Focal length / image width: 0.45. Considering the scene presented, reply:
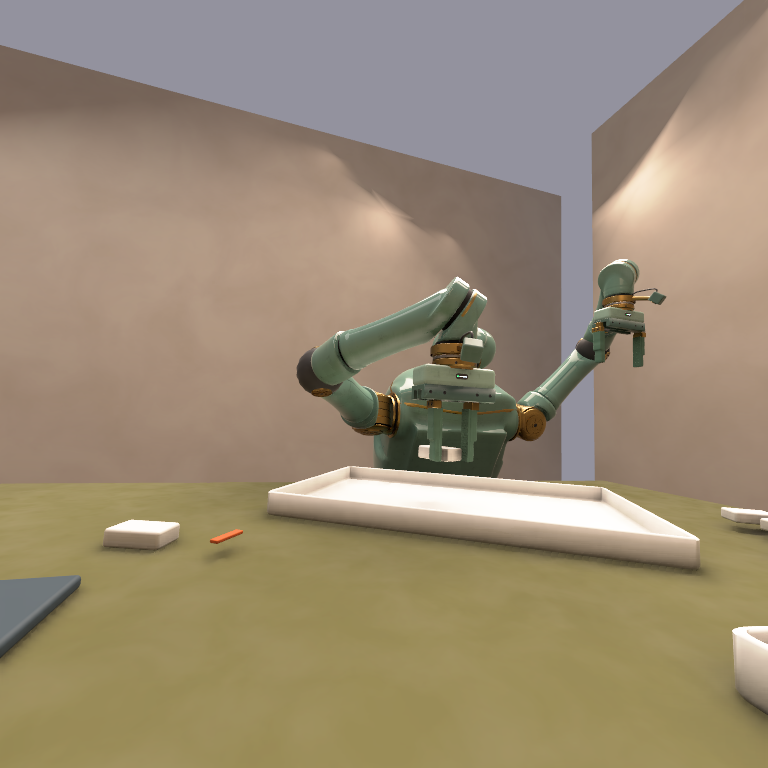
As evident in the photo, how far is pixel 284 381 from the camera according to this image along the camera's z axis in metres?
1.829

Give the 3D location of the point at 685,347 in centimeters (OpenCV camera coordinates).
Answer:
(115.5, -14.0, 140.4)

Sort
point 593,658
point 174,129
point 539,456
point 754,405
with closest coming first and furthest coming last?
point 593,658 → point 754,405 → point 174,129 → point 539,456

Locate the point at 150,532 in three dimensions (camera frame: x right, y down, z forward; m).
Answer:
(-0.200, 0.127, 0.314)

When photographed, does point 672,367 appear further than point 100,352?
No

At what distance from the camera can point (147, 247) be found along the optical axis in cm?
169.6

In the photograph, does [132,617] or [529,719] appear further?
[132,617]

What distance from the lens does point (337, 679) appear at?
169mm

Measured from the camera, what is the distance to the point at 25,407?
151.6cm

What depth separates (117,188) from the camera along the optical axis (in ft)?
5.508

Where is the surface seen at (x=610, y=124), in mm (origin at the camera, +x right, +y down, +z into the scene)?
(1119, -1282, 1810)

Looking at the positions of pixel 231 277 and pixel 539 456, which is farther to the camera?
pixel 539 456

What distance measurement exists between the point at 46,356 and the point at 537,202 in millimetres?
2781

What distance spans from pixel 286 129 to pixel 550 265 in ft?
5.749

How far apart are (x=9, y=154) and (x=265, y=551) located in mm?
2253

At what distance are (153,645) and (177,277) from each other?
1.868 m

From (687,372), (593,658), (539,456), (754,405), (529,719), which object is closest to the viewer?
(529,719)

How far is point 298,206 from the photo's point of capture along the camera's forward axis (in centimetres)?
192.0

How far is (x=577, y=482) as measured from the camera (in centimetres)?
82.1

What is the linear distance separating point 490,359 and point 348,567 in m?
0.766

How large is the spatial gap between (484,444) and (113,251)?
70.91 inches

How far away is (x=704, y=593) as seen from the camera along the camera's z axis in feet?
0.915

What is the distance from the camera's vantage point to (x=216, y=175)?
5.942ft
